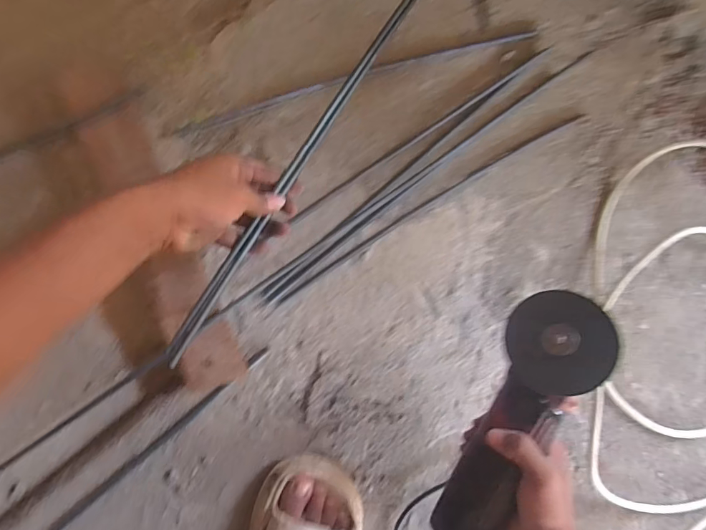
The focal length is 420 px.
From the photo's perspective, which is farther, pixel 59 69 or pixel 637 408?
pixel 637 408

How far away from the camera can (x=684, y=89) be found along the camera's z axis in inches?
22.91

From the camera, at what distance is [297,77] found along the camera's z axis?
0.501 metres

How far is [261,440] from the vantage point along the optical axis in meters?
0.477

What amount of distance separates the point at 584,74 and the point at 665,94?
140 mm

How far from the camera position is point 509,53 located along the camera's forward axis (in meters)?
0.539

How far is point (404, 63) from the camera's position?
0.521m

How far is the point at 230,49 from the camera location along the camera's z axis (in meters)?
0.494

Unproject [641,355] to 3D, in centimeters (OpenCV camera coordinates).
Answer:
(38.6, 12.1, 55.6)

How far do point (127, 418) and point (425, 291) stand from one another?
1.209 ft

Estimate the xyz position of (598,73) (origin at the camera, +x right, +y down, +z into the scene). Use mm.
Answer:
(329, -257, 557)

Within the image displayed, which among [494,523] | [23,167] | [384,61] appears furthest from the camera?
[384,61]

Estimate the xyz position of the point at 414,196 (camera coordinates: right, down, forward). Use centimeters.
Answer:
(7.6, -8.5, 51.6)

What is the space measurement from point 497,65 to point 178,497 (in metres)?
0.645

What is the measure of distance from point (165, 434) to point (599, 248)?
576mm

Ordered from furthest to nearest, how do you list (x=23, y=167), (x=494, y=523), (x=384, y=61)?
(x=384, y=61) → (x=23, y=167) → (x=494, y=523)

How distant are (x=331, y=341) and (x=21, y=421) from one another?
0.336 metres

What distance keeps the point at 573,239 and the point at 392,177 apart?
255 millimetres

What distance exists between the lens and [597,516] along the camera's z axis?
0.530m

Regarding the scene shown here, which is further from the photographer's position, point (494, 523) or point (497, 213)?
point (497, 213)

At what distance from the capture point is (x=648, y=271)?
0.564 metres

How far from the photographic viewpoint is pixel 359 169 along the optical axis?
506mm

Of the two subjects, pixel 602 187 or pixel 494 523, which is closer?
pixel 494 523
